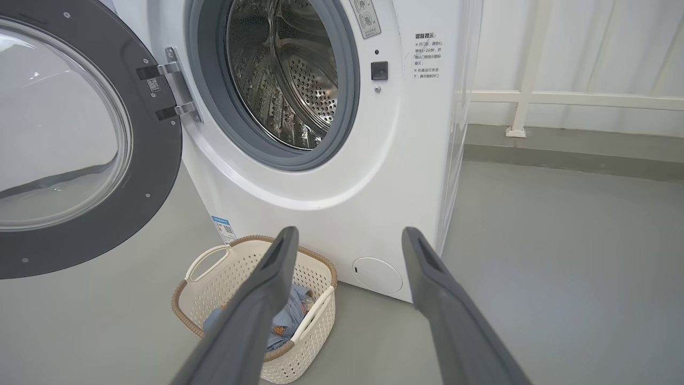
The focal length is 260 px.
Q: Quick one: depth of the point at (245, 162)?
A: about 54.4 cm
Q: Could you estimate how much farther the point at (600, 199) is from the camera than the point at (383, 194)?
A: about 33.8 cm
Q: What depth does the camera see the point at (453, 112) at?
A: about 31.0 cm
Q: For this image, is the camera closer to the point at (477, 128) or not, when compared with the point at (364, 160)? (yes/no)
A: no
